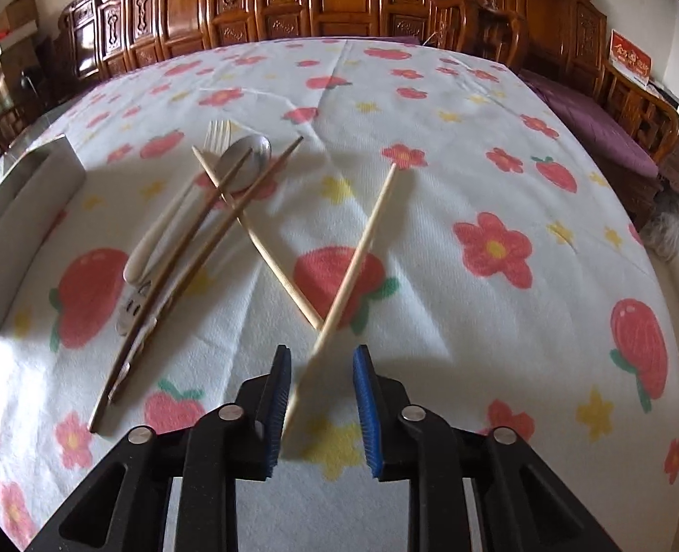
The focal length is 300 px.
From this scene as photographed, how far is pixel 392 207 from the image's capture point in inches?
7.19

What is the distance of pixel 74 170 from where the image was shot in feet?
0.673

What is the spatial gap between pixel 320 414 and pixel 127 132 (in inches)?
14.82

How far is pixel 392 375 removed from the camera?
0.126m

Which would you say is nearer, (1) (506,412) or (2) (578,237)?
(1) (506,412)

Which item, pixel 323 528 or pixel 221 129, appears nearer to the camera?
pixel 323 528

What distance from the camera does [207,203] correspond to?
0.183 metres

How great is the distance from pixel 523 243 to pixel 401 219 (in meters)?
0.083

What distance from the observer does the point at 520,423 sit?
0.361 feet

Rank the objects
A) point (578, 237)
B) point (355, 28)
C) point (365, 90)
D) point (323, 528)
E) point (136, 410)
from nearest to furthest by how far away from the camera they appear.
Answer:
point (323, 528), point (136, 410), point (578, 237), point (365, 90), point (355, 28)

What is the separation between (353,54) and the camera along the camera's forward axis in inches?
15.30

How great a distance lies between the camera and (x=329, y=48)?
0.415 meters

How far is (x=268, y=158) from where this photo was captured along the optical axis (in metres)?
0.193

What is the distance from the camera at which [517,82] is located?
0.374 metres

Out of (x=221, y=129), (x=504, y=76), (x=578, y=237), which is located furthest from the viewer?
(x=504, y=76)

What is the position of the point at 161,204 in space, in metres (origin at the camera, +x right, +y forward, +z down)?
(-0.130, 0.191, -0.053)

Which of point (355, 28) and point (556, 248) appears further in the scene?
point (355, 28)

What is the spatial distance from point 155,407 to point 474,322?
160 mm

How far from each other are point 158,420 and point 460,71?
53.7 cm

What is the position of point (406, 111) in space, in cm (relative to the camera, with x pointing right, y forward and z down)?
(6.8, 26.2, -16.2)

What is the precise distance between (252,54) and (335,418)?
56.4 cm

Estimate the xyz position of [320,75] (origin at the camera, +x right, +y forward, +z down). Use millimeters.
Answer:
(-21, 323, -254)

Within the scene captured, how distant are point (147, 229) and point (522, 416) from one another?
248mm
